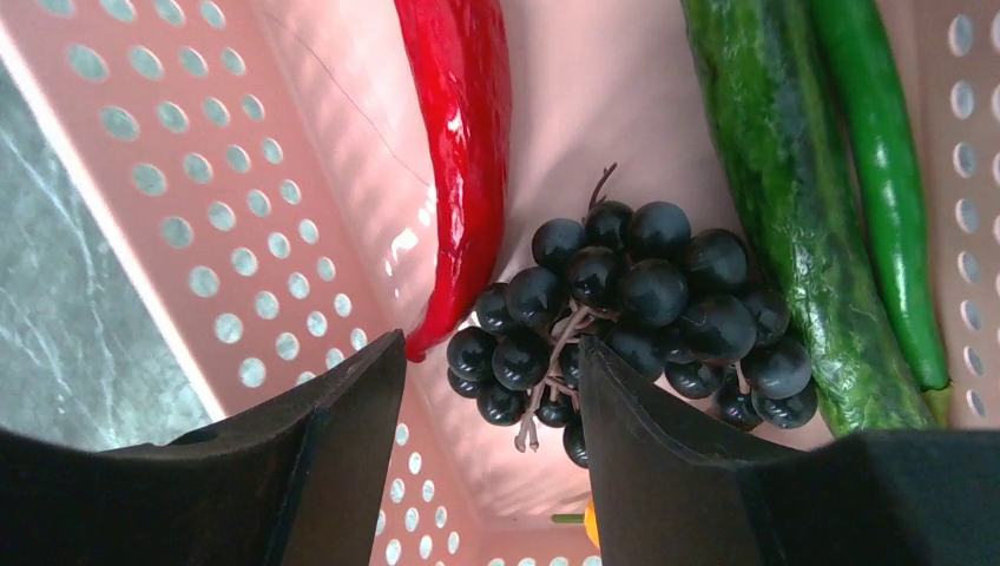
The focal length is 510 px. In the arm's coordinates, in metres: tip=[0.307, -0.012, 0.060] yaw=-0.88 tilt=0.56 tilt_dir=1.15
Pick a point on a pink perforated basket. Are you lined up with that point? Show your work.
Pink perforated basket: pixel (227, 111)
Spot straight below the gripper: (505, 321)
Offset right in the image ~ -0.087 m
Offset up in the image ~ 0.063 m
Image right, in the arm's axes = (cos(yaw), sin(yaw)) = (cos(-0.88), sin(-0.88)) = (0.637, -0.771)
Image up, in the arm's axes = (-sin(yaw), cos(yaw)) = (0.771, 0.637)
Move = offset right * image right + offset up * image up = -0.087 * (0.637, -0.771) + 0.063 * (0.771, 0.637) = (-0.007, 0.107) m
Goal = tip + move = (0.307, -0.012) + (-0.007, 0.107) = (0.300, 0.095) m
Length of the move = sqrt((-0.007)**2 + 0.107**2) = 0.107 m
Lined up (within 0.02 m)? 0.107 >= 0.02, so no
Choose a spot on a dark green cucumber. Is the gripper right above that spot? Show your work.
Dark green cucumber: pixel (780, 146)
Spot straight below the gripper: (505, 321)
Offset right in the image ~ 0.072 m
Offset up in the image ~ 0.056 m
Image right, in the arm's axes = (cos(yaw), sin(yaw)) = (cos(-0.88), sin(-0.88)) = (0.637, -0.771)
Image up, in the arm's axes = (-sin(yaw), cos(yaw)) = (0.771, 0.637)
Move = offset right * image right + offset up * image up = 0.072 * (0.637, -0.771) + 0.056 * (0.771, 0.637) = (0.089, -0.020) m
Goal = tip + move = (0.307, -0.012) + (0.089, -0.020) = (0.396, -0.032) m
Length of the move = sqrt(0.089**2 + (-0.020)**2) = 0.091 m
Lined up (within 0.02 m)? 0.091 >= 0.02, so no
